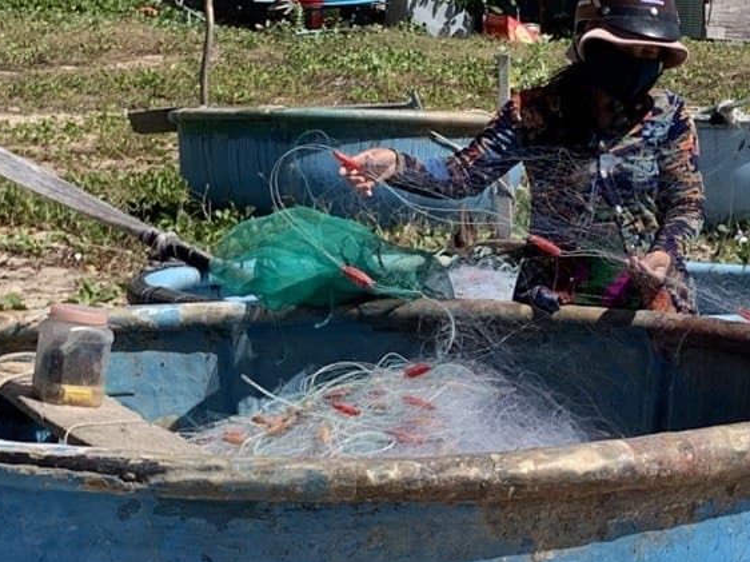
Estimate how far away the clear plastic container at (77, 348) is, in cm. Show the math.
Edges: (73, 304), (74, 406)
Actual size ~ 19.7 cm
Apparent size = sqrt((74 - 73)**2 + (406 - 304)**2) = 102 px
Focal length ~ 1940 px
Distance from the camera = focal length * actual size / apparent size = 1940 * 19.7 / 102 = 374.7 cm
